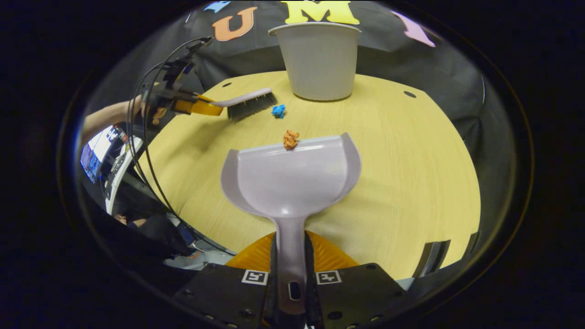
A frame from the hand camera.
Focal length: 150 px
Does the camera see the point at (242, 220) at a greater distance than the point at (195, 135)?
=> No
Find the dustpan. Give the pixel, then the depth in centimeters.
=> (290, 176), 21.2 centimetres
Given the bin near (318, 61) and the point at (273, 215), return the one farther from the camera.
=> The bin near (318, 61)
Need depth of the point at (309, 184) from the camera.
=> 20.1 centimetres
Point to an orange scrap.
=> (290, 139)
